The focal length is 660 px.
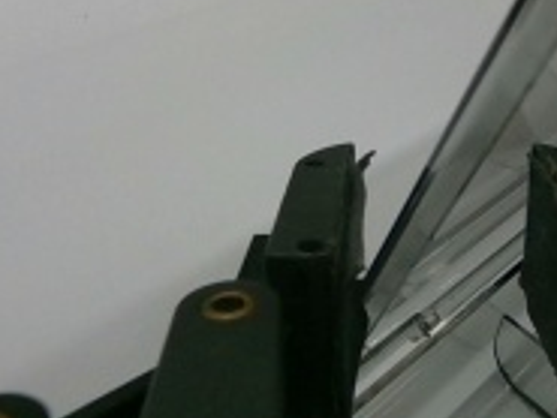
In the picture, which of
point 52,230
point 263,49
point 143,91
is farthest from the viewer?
point 263,49

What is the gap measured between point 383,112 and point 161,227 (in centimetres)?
10.7

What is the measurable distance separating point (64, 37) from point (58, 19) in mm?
18

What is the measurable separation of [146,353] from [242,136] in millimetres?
101

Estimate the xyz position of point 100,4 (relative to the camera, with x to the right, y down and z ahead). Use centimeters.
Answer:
(-8.8, -10.4, 34.0)

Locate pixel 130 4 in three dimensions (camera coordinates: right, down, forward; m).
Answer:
(-0.074, -0.105, 0.341)

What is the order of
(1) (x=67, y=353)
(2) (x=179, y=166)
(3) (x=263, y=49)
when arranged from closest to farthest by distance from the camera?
(1) (x=67, y=353) < (2) (x=179, y=166) < (3) (x=263, y=49)

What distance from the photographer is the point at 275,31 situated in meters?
0.33

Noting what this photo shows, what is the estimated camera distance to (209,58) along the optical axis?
0.31 meters

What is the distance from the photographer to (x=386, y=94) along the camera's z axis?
28.8 cm

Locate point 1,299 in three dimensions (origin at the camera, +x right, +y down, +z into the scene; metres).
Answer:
(-0.080, 0.026, 0.212)

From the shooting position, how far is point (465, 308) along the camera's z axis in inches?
5.99

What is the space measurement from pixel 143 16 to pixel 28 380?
19.8 centimetres

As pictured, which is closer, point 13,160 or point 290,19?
point 13,160

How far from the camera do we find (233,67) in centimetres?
30.2

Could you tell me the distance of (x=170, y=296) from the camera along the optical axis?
0.694 ft

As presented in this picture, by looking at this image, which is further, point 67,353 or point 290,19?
point 290,19

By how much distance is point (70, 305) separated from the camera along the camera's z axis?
21.0cm

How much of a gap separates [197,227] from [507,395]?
11.5 cm

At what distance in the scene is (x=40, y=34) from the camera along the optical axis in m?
0.32

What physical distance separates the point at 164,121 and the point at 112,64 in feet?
0.16

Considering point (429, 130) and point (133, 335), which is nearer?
point (133, 335)

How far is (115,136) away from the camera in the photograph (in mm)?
266
